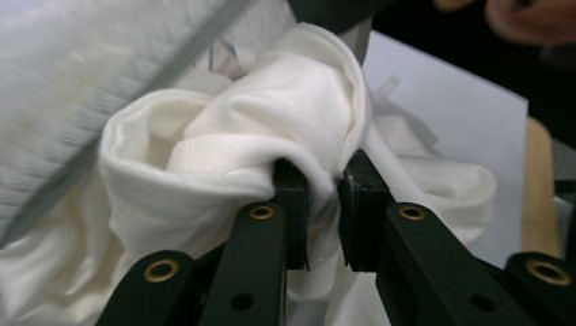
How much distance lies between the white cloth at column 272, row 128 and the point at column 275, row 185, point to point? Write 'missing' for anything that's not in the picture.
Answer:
0.018 m
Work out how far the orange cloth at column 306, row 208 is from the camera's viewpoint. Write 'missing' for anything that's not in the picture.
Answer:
missing
